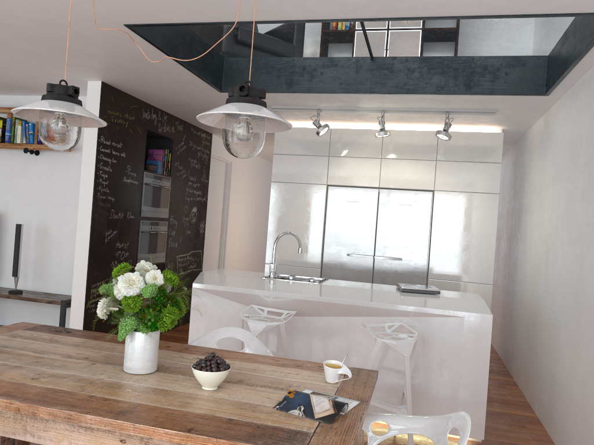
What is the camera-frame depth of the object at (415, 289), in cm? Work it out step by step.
Edge pixels: (396, 287), (440, 290)
Real size across the line of sight ≈ 34.9 cm
Apparent size = sqrt((440 - 396)^2 + (290 - 287)^2) = 44 px
Focal length ≈ 510 px
Depth = focal length * real size / apparent size = 510 * 34.9 / 44 = 404.5 cm
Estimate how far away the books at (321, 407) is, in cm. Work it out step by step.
Edge pixels: (273, 407), (359, 402)
Real size across the line of sight ≈ 30.4 cm
Apparent size = sqrt((359 - 273)^2 + (407 - 402)^2) = 86 px
Depth = focal length * real size / apparent size = 510 * 30.4 / 86 = 180.3 cm
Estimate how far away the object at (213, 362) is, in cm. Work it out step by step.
Edge pixels: (192, 365), (230, 365)
Real size across the line of sight ≈ 14.2 cm
Apparent size = 230 - 192 = 38 px
Depth = focal length * real size / apparent size = 510 * 14.2 / 38 = 190.6 cm
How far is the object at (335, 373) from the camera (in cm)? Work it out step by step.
Edge pixels: (324, 372), (351, 372)
Real size across the line of sight ≈ 11.0 cm
Apparent size = 351 - 324 = 27 px
Depth = focal length * real size / apparent size = 510 * 11.0 / 27 = 207.8 cm
